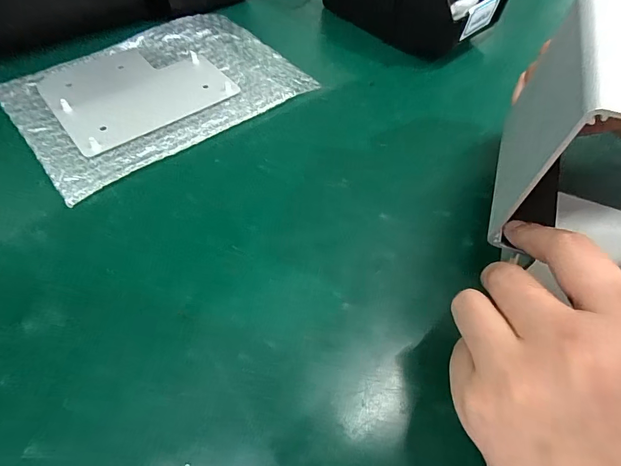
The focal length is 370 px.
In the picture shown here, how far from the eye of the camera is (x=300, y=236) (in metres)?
0.24

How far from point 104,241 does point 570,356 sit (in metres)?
0.25

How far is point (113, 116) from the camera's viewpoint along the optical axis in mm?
293

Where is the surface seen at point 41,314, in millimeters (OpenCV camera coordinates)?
(-150, 46, 207)

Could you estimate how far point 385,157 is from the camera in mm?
292

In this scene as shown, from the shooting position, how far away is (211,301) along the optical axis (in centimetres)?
21.8

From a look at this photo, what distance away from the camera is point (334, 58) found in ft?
1.19

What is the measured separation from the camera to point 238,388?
192mm

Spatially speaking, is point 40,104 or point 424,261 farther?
point 40,104

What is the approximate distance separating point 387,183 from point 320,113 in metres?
0.09

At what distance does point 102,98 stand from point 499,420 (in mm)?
343

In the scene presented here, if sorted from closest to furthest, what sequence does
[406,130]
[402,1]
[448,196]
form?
1. [448,196]
2. [406,130]
3. [402,1]

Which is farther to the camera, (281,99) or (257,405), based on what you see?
(281,99)

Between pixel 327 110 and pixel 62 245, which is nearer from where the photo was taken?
pixel 62 245

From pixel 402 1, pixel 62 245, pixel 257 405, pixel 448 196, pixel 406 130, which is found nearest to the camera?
pixel 257 405

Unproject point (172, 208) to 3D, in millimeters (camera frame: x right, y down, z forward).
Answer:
(-94, -17, 253)

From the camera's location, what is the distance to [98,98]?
0.993ft

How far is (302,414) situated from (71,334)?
0.13m

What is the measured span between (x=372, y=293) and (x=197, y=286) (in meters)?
0.10

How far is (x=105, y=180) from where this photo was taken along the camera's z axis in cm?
25.5

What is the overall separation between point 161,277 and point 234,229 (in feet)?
0.18

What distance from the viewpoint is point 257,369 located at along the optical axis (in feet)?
0.65

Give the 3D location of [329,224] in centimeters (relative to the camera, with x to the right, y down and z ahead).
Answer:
(1.3, -0.6, 25.1)
